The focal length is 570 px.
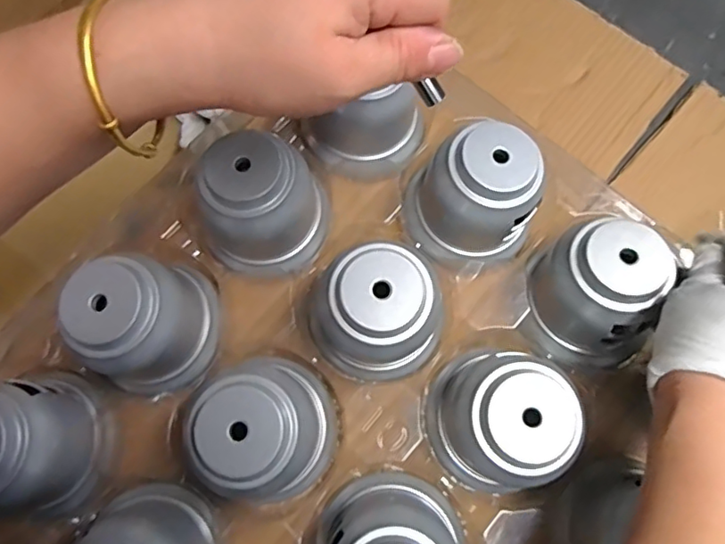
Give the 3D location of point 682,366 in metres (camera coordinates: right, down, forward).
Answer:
(0.148, 0.043, 0.264)

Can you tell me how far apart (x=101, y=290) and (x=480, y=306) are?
24.5 centimetres

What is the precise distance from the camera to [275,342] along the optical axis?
0.396 meters

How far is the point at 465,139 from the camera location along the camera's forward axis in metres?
0.348

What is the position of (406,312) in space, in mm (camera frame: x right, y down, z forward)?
(24, 23, 318)

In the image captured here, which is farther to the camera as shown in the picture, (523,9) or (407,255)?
(523,9)

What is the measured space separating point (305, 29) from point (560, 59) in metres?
0.445

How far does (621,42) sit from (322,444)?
483 millimetres

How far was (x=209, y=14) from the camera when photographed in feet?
0.656

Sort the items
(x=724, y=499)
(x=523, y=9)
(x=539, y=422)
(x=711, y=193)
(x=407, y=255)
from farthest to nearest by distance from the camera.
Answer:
(x=523, y=9) > (x=711, y=193) > (x=407, y=255) > (x=539, y=422) > (x=724, y=499)

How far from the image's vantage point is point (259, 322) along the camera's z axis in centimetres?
40.7

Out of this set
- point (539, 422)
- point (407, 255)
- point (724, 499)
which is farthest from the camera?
point (407, 255)

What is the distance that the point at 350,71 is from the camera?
20.5 cm

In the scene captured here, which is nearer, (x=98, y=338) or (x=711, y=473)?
(x=711, y=473)

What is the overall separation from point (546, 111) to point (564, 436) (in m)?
0.354

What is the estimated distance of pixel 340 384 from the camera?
15.34 inches

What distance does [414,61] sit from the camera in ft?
0.723

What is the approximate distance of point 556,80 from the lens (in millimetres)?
556

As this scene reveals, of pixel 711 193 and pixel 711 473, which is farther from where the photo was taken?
pixel 711 193

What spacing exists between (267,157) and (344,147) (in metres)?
0.094

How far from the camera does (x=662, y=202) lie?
0.522 meters

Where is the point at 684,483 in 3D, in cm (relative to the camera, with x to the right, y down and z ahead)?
(13.4, 8.8, 23.8)

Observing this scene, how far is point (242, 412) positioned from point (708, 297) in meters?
0.241
